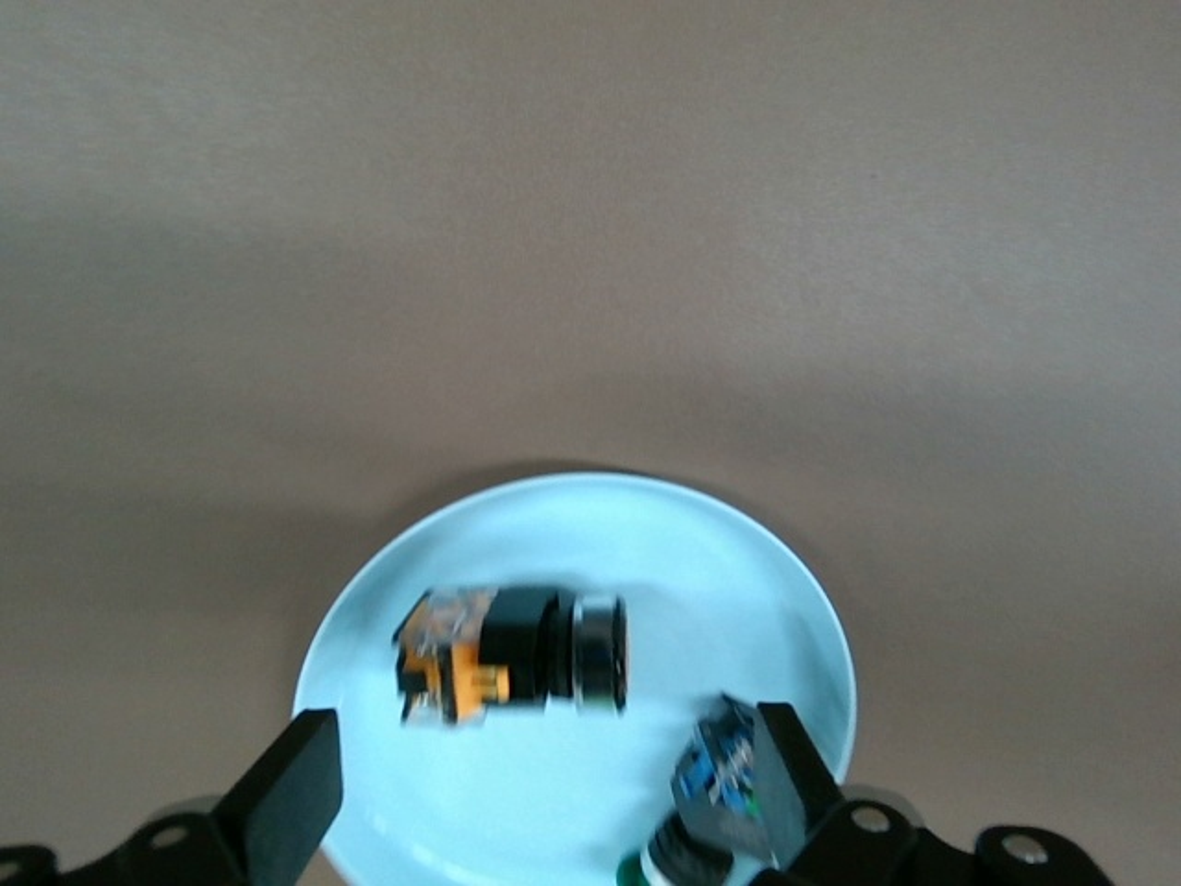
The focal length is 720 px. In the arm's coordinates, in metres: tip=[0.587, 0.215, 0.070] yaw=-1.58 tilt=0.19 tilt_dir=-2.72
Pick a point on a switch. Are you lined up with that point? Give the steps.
Switch: at (517, 658)
Where the gripper would land: (547, 623)
Offset right in the picture ≈ -0.008 m
Offset up in the picture ≈ -0.006 m
Picture right, in the arm's axes = (cos(yaw), sin(yaw)) = (cos(-1.58), sin(-1.58)) = (-0.009, -1.000)
Picture up, in the arm's axes = (-sin(yaw), cos(yaw)) = (1.000, -0.009)
Move = offset right · picture right + offset up · picture up = -0.008 · (-0.009, -1.000) + (-0.006) · (1.000, -0.009) = (-0.006, 0.008) m
Target = tip + move = (0.587, 0.215) + (-0.006, 0.008) = (0.581, 0.223) m
Length of the move = √((-0.006)² + 0.008²) = 0.010 m
Lined up (within 0.02 m)? 0.010 < 0.02, so yes
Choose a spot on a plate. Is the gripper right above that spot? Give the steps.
Plate: at (552, 536)
Where the gripper would land: (547, 623)
Offset right in the picture ≈ 0.003 m
Offset up in the picture ≈ 0.016 m
Picture right, in the arm's axes = (cos(yaw), sin(yaw)) = (cos(-1.58), sin(-1.58)) = (-0.009, -1.000)
Picture up, in the arm's axes = (-sin(yaw), cos(yaw)) = (1.000, -0.009)
Move = offset right · picture right + offset up · picture up = 0.003 · (-0.009, -1.000) + 0.016 · (1.000, -0.009) = (0.016, -0.003) m
Target = tip + move = (0.587, 0.215) + (0.016, -0.003) = (0.603, 0.212) m
Length of the move = √(0.016² + (-0.003)²) = 0.016 m
Lined up (within 0.02 m)? 0.016 < 0.02, so yes
